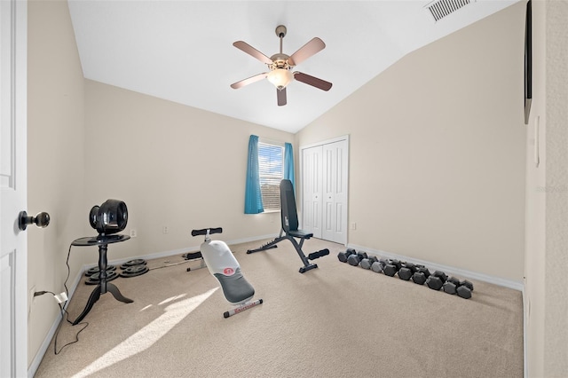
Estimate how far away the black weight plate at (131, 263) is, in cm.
298.1
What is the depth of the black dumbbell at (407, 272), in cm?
257.0
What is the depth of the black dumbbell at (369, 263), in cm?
293.8
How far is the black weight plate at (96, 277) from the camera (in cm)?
248.4
